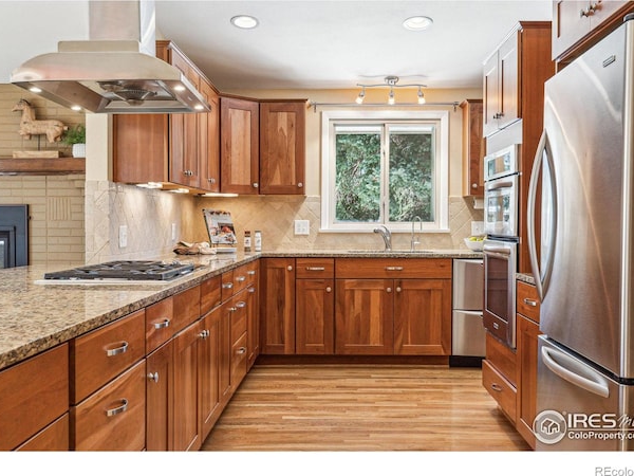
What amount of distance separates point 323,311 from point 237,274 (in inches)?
43.9

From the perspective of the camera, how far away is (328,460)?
21.4 inches

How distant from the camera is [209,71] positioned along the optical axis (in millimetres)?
4070

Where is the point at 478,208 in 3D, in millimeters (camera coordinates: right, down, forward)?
(1516, -273, 4426)

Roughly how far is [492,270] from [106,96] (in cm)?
230

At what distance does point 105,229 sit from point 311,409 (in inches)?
63.8

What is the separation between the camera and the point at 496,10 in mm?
2905

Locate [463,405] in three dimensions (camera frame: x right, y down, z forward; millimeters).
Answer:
(925, 1059, 2976)

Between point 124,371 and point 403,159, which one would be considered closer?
point 124,371

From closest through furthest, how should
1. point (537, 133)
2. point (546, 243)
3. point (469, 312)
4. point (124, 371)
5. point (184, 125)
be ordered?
1. point (124, 371)
2. point (546, 243)
3. point (537, 133)
4. point (184, 125)
5. point (469, 312)

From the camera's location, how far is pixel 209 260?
118 inches

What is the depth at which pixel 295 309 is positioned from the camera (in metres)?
3.89

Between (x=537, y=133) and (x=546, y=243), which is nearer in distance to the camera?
(x=546, y=243)

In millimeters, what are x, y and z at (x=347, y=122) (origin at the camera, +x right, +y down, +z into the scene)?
(290, -1111, 4539)

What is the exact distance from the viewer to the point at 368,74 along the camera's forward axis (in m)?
4.08

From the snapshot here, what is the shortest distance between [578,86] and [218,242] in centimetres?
285

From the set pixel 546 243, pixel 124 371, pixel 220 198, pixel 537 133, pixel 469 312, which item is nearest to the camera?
pixel 124 371

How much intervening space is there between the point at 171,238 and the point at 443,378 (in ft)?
7.87

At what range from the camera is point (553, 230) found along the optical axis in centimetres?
176

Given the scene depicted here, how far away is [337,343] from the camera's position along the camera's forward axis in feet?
12.7

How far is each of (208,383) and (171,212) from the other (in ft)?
6.33

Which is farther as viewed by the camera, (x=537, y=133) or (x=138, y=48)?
(x=537, y=133)

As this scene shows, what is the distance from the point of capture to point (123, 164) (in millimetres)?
2851
